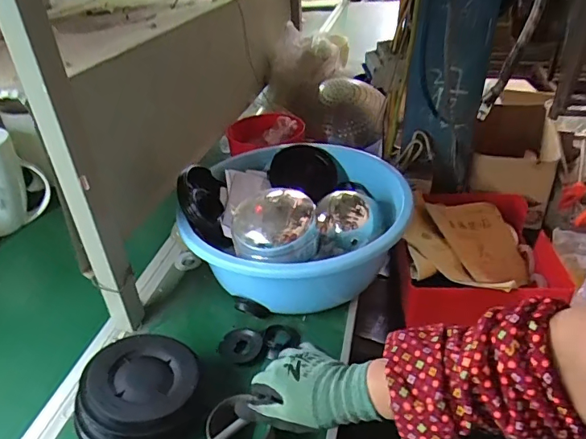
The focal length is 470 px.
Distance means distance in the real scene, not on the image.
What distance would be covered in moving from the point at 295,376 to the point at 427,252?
1.458ft

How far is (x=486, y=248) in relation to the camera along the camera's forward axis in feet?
3.246

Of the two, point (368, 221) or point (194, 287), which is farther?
point (194, 287)

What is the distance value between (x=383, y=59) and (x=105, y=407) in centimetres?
96.1

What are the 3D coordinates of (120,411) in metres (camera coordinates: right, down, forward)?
(-0.193, 0.214, 0.527)

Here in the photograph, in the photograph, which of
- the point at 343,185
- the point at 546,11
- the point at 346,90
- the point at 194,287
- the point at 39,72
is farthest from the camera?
the point at 346,90

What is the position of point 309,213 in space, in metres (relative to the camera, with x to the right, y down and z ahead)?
(0.024, -0.009, 0.696)

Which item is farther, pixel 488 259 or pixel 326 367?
pixel 488 259

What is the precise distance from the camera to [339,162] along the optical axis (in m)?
0.965

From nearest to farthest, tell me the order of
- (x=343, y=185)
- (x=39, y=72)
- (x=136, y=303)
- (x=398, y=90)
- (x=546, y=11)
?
(x=546, y=11)
(x=39, y=72)
(x=136, y=303)
(x=343, y=185)
(x=398, y=90)

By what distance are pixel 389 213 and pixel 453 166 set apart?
1.369 feet

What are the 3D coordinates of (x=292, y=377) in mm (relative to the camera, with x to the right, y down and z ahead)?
(0, 174, 521)

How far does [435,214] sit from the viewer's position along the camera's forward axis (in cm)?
101.3

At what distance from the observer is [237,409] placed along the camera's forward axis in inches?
21.66

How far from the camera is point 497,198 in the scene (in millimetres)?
1113

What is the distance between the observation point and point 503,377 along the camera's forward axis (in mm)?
394

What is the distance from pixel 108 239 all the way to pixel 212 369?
0.757 feet

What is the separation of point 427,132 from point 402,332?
2.494 feet

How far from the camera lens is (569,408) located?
0.380m

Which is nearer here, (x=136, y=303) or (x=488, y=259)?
(x=136, y=303)

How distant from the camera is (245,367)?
0.674m

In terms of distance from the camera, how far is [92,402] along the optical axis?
530 mm

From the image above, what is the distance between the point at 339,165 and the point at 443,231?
260mm
